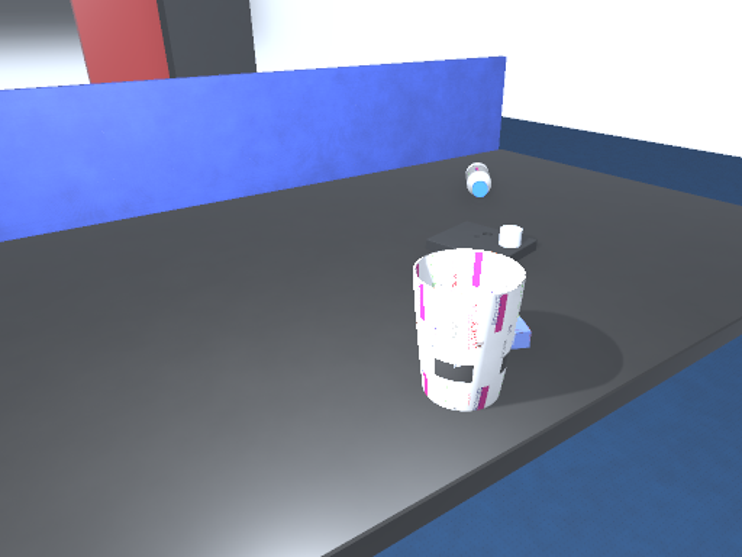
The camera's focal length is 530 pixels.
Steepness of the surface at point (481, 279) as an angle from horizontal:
86°
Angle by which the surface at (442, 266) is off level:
87°
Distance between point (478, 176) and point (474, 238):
27.0 centimetres
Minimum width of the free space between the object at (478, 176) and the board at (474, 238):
16.2 centimetres
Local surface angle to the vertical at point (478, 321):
4°
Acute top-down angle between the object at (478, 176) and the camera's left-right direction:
83°
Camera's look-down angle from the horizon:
26°
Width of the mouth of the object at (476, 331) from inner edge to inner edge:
9.4 centimetres
